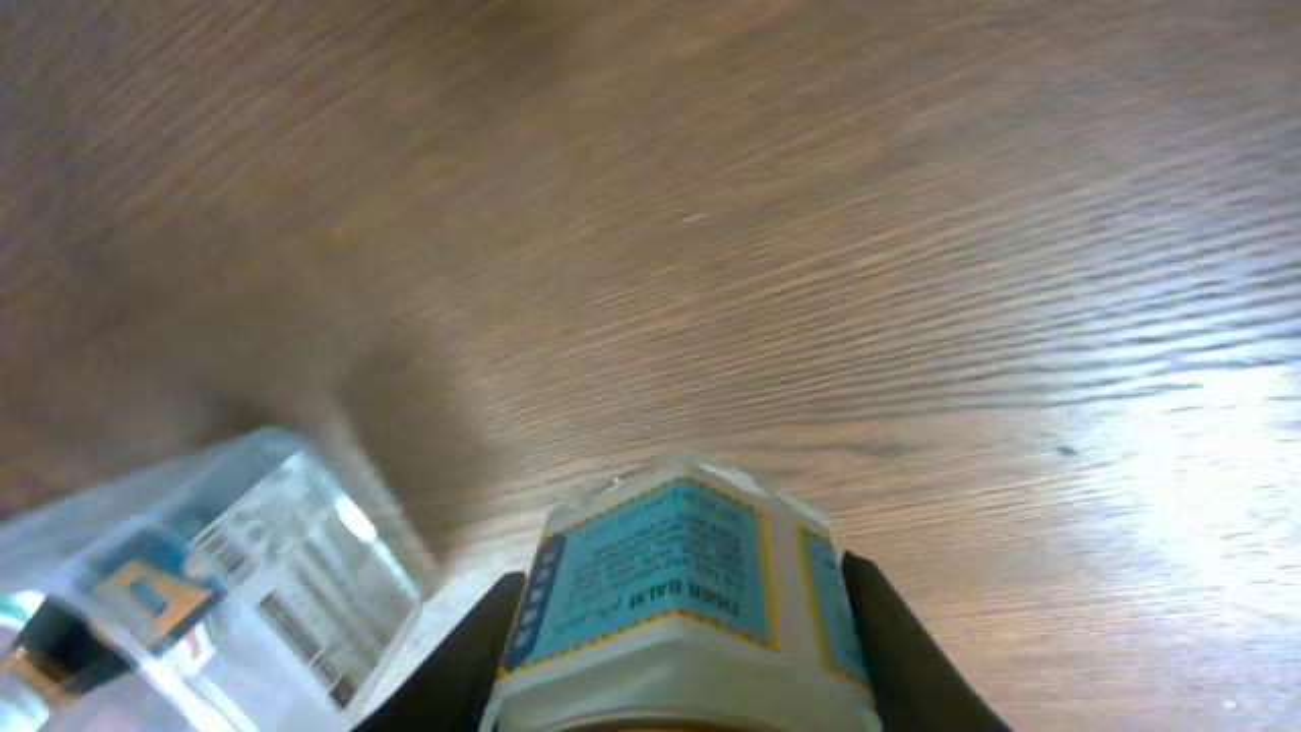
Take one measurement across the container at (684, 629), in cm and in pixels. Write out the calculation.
Physical size: about 3.9 cm
Opposite edges: (525, 595), (846, 595)
Size in the image = 846 - 525 = 321 px
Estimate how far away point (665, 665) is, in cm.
6.3
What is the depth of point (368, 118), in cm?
20.2
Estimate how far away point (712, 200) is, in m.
0.19
